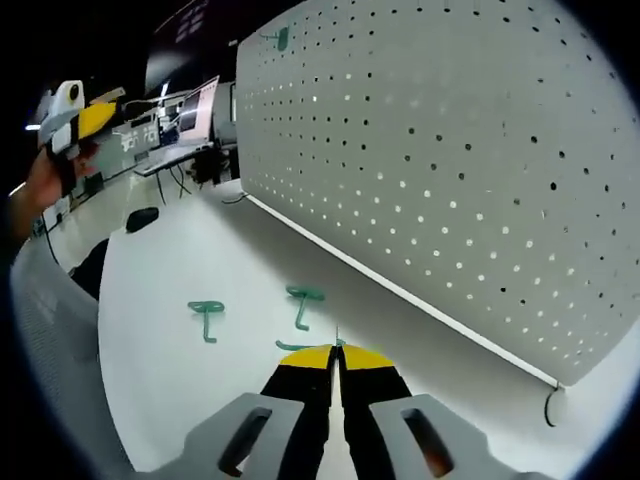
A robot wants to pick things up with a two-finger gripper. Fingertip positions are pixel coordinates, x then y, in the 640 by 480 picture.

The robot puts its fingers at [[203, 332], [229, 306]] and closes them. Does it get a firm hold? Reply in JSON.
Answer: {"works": false, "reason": "slips"}

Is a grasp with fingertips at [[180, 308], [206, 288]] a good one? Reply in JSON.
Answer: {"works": false, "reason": "misses"}

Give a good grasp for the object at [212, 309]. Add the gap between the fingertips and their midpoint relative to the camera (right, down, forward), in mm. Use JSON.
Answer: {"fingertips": [[198, 298], [222, 324]], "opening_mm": 53, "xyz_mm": [-136, 72, 198]}

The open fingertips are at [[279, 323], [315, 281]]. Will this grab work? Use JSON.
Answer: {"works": true}

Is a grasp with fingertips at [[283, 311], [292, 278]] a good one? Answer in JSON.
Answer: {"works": true}

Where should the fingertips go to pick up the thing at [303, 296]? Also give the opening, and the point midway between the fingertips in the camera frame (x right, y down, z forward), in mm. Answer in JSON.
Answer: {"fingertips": [[280, 313], [322, 284]], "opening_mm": 62, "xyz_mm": [-33, 58, 228]}

